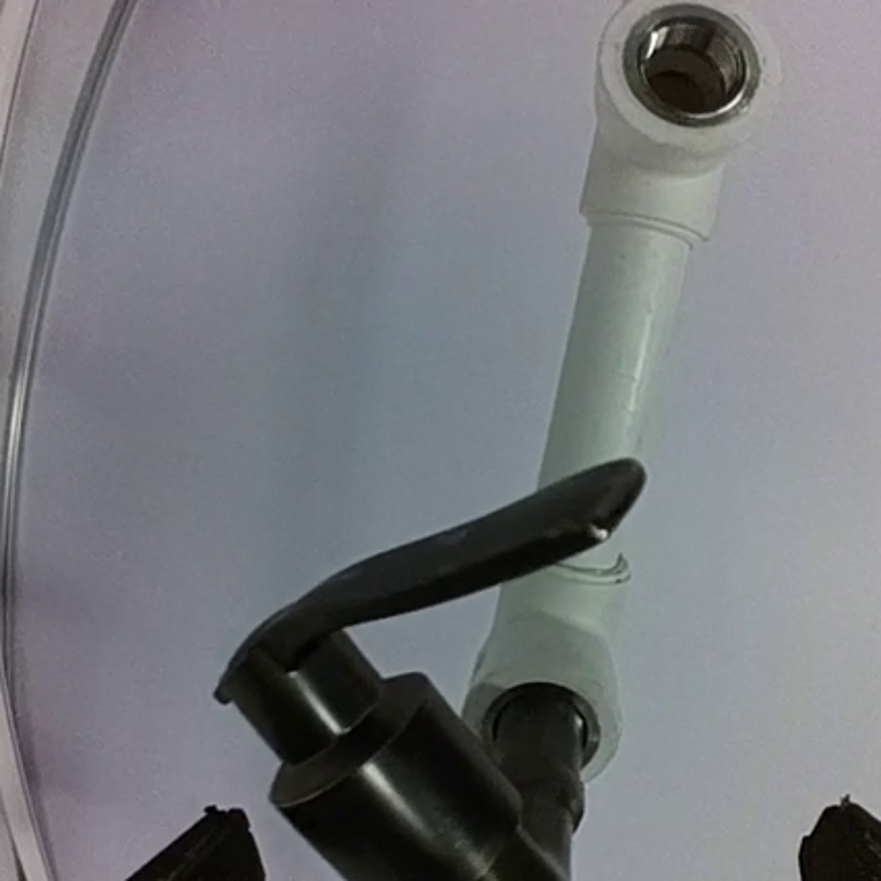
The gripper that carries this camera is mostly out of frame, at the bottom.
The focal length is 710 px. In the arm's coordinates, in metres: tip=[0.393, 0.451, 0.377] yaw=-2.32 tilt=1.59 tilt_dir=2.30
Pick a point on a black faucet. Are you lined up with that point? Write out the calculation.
Black faucet: pixel (447, 826)
Where the gripper would land if lowered straight down: (522, 851)
Error right in the picture ~ 0.007 m, after correcting for the viewing angle (in raw pixels, the point is left of the landing spot)
Error up in the picture ~ 0.001 m
Picture right, in the arm's axes = (cos(yaw), sin(yaw)) = (cos(-2.32), sin(-2.32)) = (-0.681, -0.732)
Picture up, in the arm's axes = (-sin(yaw), cos(yaw)) = (0.732, -0.681)
Move = error right * picture right + error up * picture up = 0.007 * (-0.681, -0.732) + 0.001 * (0.732, -0.681) = (-0.004, -0.006) m
Target = tip + move = (0.393, 0.451) + (-0.004, -0.006) = (0.389, 0.445) m
Length of the move = sqrt((-0.004)**2 + (-0.006)**2) = 0.007 m
Lined up (within 0.02 m)? 0.007 < 0.02, so yes
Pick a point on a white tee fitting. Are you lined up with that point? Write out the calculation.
White tee fitting: pixel (685, 71)
Where the gripper would land if lowered straight down: (522, 851)
Error right in the picture ~ 0.105 m
Error up in the picture ~ -0.102 m, after correcting for the viewing angle (in raw pixels, the point is above the landing spot)
Picture right, in the arm's axes = (cos(yaw), sin(yaw)) = (cos(-2.32), sin(-2.32)) = (-0.681, -0.732)
Picture up, in the arm's axes = (-sin(yaw), cos(yaw)) = (0.732, -0.681)
Move = error right * picture right + error up * picture up = 0.105 * (-0.681, -0.732) + (-0.102) * (0.732, -0.681) = (-0.146, -0.007) m
Target = tip + move = (0.393, 0.451) + (-0.146, -0.007) = (0.247, 0.444) m
Length of the move = sqrt((-0.146)**2 + (-0.007)**2) = 0.146 m
Lined up (within 0.02 m)? 0.146 >= 0.02, so no
